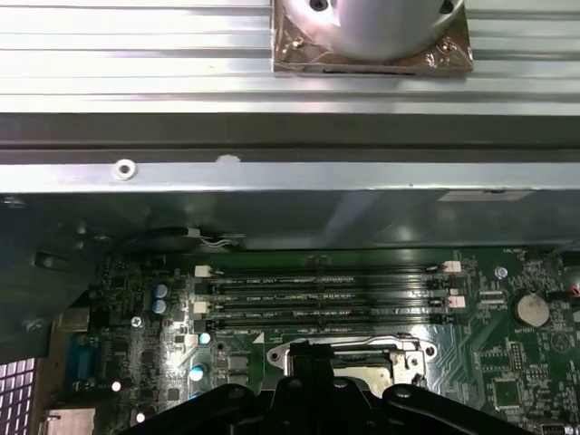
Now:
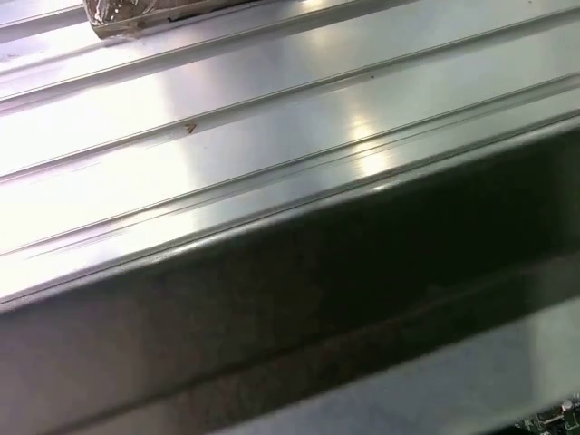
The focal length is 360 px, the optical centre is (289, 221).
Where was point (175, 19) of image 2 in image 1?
[327, 71]
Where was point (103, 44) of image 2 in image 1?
[274, 75]
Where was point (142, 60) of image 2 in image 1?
[297, 91]
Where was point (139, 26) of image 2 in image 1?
[302, 70]
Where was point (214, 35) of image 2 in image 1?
[349, 88]
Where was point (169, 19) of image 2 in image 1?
[323, 70]
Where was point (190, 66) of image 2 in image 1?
[327, 103]
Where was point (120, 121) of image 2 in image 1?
hidden
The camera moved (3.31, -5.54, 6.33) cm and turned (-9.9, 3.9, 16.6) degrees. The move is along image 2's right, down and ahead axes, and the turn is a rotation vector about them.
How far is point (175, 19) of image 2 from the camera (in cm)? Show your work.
Match in image 1: (327, 71)
Lens distortion: small
With the camera's turn undone = (327, 71) rotated by (9.9, -3.9, -16.6) degrees = (247, -9)
Disparity in x = 247 - 175 = 72 px
Pixels from centre = 247 - 289 = -42 px
Depth = (focal length * move right - pixels from centre * move ahead) / disparity = (360 * 3.31 - (-42) * 6.33) / 72 = (1191.6 - (-265.86)) / 72 = 1457.46 / 72 = 20.2 cm
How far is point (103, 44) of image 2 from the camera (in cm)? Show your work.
Match in image 1: (274, 75)
Lens distortion: small
With the camera's turn undone = (274, 75) rotated by (9.9, -3.9, -16.6) degrees = (192, 11)
Disparity in x = 192 - 103 = 89 px
Pixels from centre = 192 - 289 = -97 px
Depth = (focal length * move right - pixels from centre * move ahead) / disparity = (360 * 3.31 - (-97) * 6.33) / 89 = (1191.6 - (-614.01)) / 89 = 1805.61 / 89 = 20.3 cm
